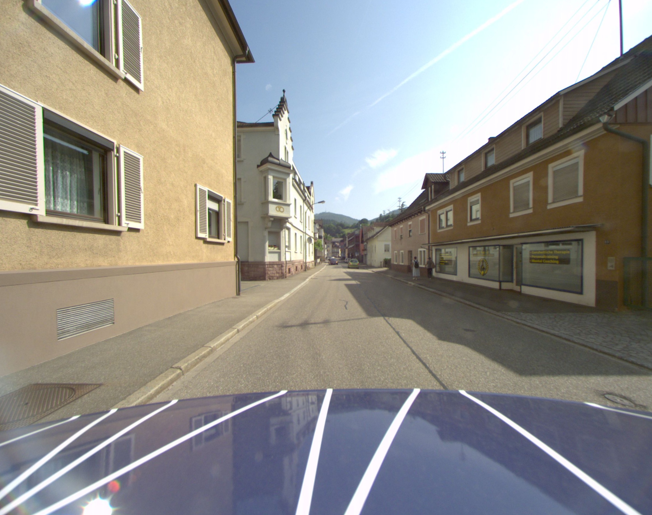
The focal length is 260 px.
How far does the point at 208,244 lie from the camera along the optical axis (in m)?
8.04

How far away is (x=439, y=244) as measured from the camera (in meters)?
18.0

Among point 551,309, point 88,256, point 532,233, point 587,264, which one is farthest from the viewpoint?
point 532,233

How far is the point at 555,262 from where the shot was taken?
8.67 metres

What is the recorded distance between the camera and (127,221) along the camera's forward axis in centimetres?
504

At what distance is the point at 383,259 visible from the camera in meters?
42.4

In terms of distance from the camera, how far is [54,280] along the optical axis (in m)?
3.82

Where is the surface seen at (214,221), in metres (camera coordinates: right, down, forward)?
(-3.86, -1.22, 9.02)

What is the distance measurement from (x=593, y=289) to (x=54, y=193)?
42.2 ft

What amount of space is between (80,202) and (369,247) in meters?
51.8

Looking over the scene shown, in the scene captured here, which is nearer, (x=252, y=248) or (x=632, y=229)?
(x=632, y=229)

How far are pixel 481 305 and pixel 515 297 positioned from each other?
2.49m

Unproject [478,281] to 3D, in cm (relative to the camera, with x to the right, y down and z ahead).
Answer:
(790, 126, 1322)

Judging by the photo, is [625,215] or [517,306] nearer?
[625,215]

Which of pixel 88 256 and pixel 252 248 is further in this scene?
pixel 252 248

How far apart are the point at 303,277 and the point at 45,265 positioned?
17423 millimetres

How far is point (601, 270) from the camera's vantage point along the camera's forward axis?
7205 millimetres

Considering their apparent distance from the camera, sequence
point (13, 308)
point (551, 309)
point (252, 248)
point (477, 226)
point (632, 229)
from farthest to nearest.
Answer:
point (252, 248) > point (477, 226) > point (551, 309) > point (632, 229) > point (13, 308)

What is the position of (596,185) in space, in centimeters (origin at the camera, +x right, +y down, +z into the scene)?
(780, -207, 733)

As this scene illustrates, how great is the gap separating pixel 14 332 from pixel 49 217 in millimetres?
1915

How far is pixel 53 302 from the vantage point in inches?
148

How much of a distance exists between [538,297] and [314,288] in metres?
10.0

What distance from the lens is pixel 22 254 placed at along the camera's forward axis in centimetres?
345
